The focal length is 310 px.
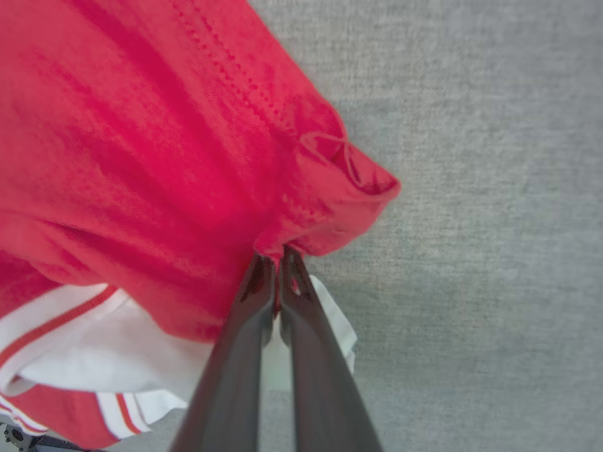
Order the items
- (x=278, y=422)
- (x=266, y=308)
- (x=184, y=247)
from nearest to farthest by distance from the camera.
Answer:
(x=266, y=308)
(x=184, y=247)
(x=278, y=422)

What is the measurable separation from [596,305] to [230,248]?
4.62 inches

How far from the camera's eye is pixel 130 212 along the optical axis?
96mm

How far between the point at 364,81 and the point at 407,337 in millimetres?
84

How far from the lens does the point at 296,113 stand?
88 mm

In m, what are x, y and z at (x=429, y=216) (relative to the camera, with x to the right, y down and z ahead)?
(0.038, -0.003, 0.097)

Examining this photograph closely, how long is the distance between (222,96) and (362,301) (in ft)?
0.260

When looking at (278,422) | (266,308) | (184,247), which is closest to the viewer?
(266,308)

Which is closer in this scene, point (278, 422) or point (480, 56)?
point (480, 56)

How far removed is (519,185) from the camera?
0.094 m

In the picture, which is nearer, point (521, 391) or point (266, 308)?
point (266, 308)

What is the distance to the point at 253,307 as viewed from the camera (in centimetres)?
7.6

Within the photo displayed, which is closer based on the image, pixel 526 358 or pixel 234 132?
pixel 234 132

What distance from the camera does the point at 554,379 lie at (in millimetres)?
113

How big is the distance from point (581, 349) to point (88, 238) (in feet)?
0.555

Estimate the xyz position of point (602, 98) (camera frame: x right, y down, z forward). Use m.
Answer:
(0.080, -0.034, 0.087)

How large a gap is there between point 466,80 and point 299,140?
0.047 metres

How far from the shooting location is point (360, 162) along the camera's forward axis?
0.090 m

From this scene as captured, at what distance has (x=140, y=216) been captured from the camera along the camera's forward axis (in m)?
0.097

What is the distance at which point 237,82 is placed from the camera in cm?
8.5

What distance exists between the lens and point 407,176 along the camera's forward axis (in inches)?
3.70

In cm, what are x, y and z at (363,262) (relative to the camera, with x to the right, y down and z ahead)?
(2.0, 1.2, 10.3)

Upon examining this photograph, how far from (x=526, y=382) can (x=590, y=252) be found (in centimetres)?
5.0
